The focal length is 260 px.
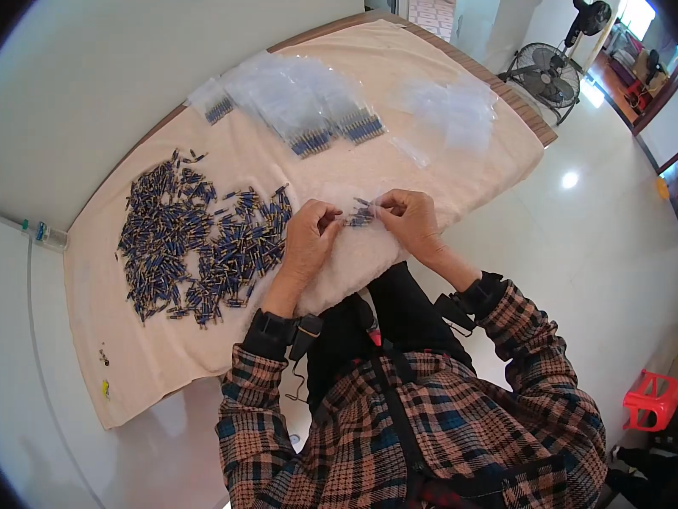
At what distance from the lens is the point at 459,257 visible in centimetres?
112.2

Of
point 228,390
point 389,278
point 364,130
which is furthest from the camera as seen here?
point 389,278

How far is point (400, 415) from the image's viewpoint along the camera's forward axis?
0.758ft

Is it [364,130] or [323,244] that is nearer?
[323,244]

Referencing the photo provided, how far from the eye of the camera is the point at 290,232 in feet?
1.17

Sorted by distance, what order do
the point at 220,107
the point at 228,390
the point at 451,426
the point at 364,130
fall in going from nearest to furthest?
the point at 451,426, the point at 228,390, the point at 364,130, the point at 220,107

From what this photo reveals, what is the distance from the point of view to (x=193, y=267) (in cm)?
42.5

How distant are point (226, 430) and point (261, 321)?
162 millimetres

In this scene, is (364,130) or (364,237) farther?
(364,130)

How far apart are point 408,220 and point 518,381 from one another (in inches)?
10.54

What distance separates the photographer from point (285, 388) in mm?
1325

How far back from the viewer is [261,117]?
0.46 metres

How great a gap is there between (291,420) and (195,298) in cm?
102.5

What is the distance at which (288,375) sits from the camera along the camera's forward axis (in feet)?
4.58

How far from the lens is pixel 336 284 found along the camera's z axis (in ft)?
1.27

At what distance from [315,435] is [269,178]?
1.405 feet

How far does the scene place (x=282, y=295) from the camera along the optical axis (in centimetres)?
33.8

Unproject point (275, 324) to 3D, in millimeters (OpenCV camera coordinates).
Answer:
(-85, 93, 335)

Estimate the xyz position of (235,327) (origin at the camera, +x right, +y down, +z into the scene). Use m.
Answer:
(-0.168, 0.118, 0.386)

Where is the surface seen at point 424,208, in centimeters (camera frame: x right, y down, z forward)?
(11.4, -6.1, 33.3)

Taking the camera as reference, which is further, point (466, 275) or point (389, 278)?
point (389, 278)

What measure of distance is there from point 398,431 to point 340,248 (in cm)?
26.7

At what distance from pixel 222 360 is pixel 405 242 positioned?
1.145ft
